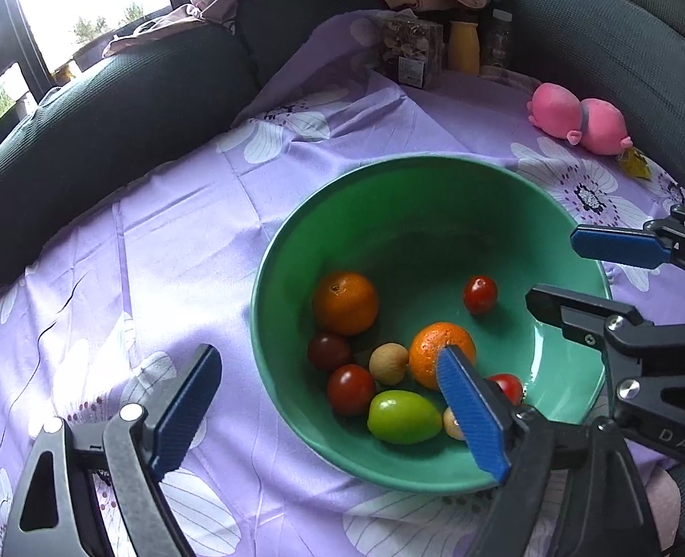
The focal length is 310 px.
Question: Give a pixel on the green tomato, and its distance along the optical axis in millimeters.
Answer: (404, 417), 160mm

